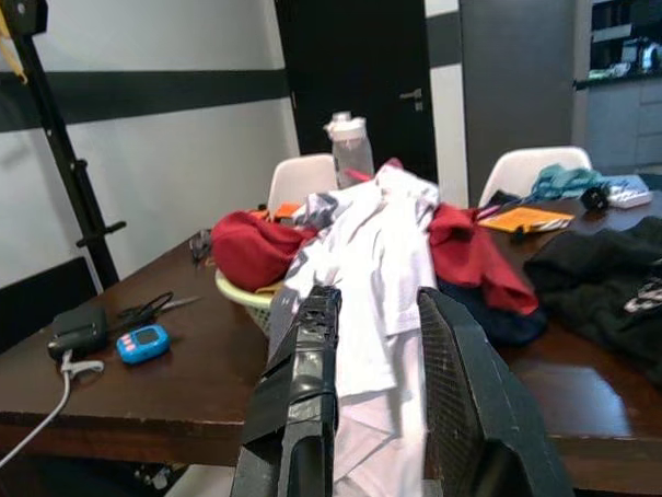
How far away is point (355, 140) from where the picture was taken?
0.76 meters

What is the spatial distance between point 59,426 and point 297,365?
48.5cm

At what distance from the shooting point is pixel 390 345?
1.117 ft

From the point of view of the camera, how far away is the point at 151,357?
53.4 cm

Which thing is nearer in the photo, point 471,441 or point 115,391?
point 471,441

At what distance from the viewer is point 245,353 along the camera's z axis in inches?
19.89

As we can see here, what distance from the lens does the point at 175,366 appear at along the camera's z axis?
0.51 m

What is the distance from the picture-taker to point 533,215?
0.82 metres

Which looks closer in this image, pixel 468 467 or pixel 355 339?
pixel 468 467

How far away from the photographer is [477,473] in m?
0.07

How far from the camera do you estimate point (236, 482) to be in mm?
64

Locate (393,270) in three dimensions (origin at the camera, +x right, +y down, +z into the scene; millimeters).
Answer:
(52, 18, 370)

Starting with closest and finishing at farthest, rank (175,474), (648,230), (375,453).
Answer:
(375,453) < (648,230) < (175,474)

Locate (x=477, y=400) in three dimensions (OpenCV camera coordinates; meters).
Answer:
(0.023, 0.024, 0.070)

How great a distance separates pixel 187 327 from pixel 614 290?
504mm

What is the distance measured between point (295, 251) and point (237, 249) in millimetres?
62

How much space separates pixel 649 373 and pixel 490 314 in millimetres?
126

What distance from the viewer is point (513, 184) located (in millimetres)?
1235

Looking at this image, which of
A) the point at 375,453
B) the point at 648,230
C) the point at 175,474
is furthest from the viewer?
the point at 175,474

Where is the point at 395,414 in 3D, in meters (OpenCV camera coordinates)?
(0.048, 0.122, 0.328)

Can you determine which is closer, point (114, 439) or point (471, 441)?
point (471, 441)

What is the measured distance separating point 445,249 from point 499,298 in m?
0.06
